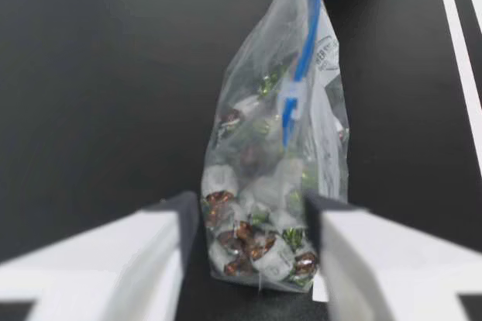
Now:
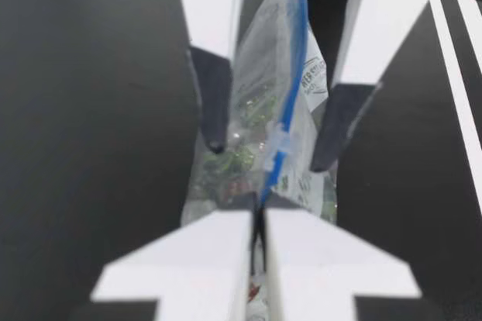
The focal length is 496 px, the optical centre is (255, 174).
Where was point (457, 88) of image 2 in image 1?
[463, 61]
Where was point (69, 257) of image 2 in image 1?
[96, 216]
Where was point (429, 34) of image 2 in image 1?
[437, 10]
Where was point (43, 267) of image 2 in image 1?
[73, 225]
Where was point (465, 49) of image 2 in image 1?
[471, 24]
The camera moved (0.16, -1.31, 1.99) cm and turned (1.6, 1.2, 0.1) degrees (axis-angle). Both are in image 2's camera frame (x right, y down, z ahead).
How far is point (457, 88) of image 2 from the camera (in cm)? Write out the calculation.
In image 1: (463, 61)
Lens distortion: small
Corrected for the turn = (463, 61) rotated by (-1.6, -1.2, -0.1) degrees = (450, 76)
Parallax in y = 76 - 88 = -12 px
Pixels from centre = 76 - 174 = -98 px
Depth = (focal length * move down - pixels from centre * move ahead) / parallax = (496 * (-1.31) - (-98) * 1.99) / (-12) = (-649.76 - (-195.02)) / (-12) = -454.74 / (-12) = 37.9 cm
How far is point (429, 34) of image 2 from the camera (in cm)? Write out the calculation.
In image 1: (437, 10)
Lens distortion: small
Corrected for the turn = (437, 10) rotated by (-1.6, -1.2, -0.1) degrees = (424, 26)
Parallax in y = 26 - 34 = -8 px, too small to triangulate
Estimated depth: about 43.0 cm
